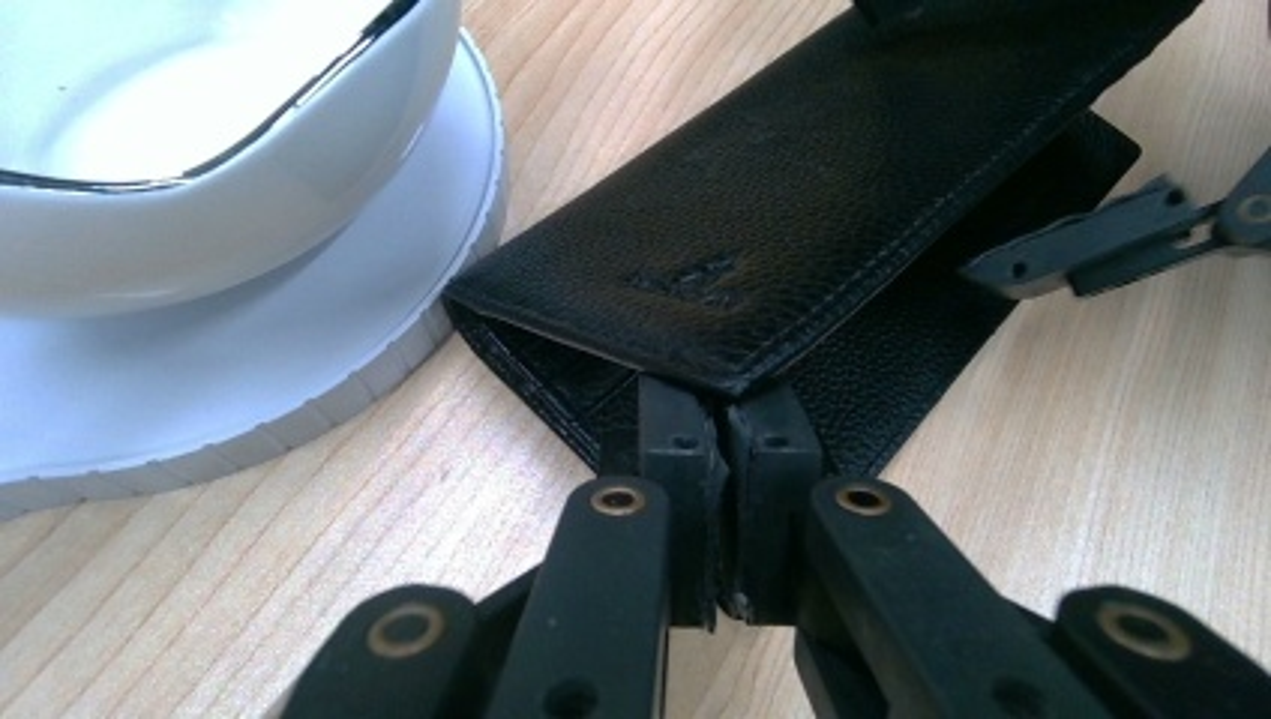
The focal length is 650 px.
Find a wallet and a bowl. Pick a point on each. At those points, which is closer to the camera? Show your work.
Wallet: pixel (747, 265), depth ≈ 10.1 cm
Bowl: pixel (214, 121), depth ≈ 15.5 cm
Comparison: 10.1 < 15.5
Closer to the camera: wallet
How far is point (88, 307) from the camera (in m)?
0.10
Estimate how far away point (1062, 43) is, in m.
0.13
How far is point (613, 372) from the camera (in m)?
0.13
